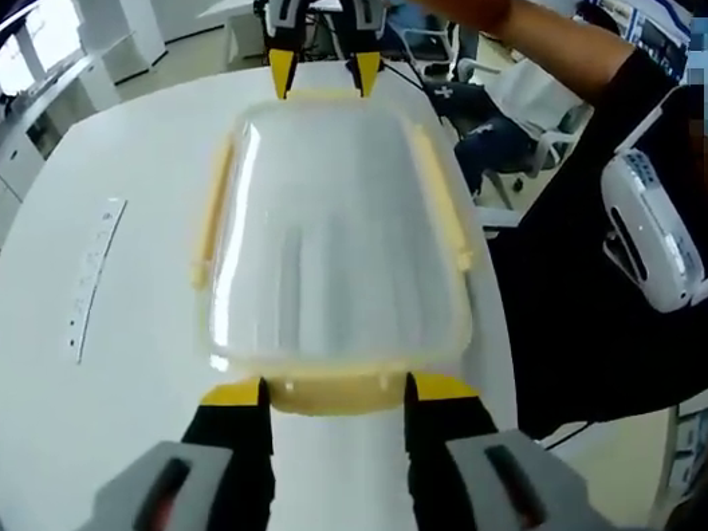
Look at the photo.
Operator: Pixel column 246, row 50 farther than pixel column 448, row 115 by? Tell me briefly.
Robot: Depth difference is 106.8 cm.
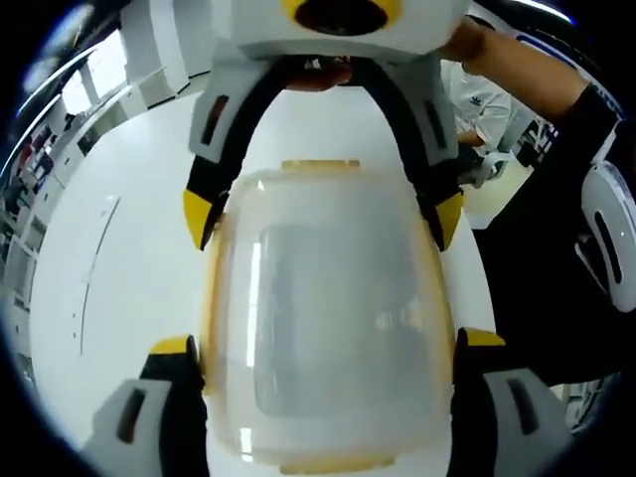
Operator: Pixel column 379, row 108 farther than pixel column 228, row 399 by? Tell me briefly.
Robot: Depth difference is 23.6 cm.
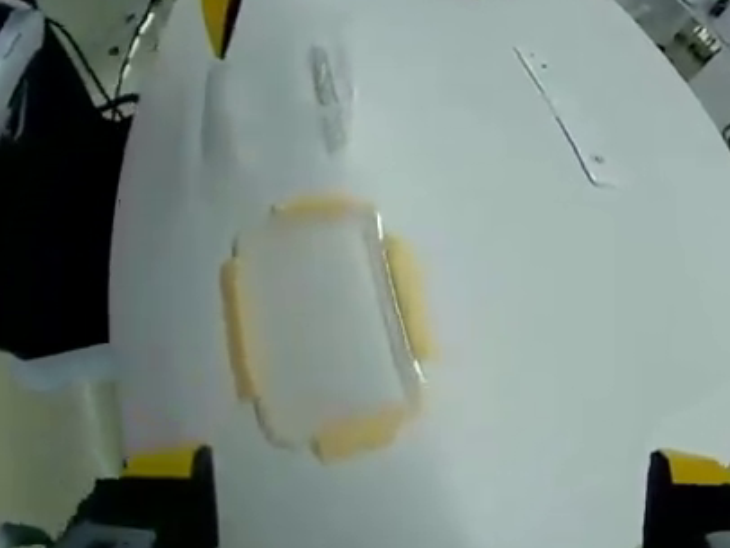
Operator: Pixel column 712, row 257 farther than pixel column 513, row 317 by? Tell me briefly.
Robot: Depth difference is 7.5 cm.
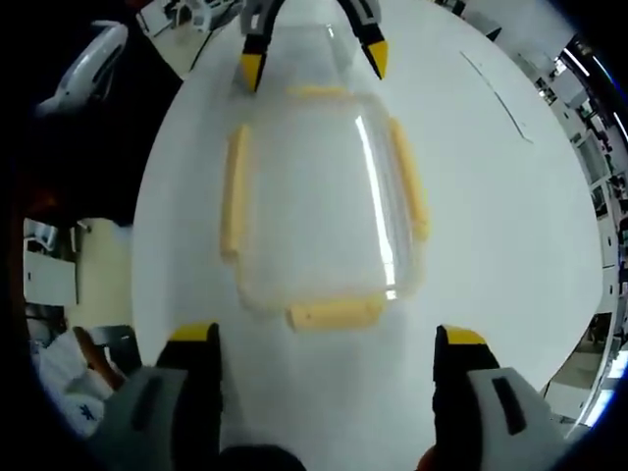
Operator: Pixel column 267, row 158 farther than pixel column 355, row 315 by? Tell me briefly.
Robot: Depth difference is 2.3 cm.
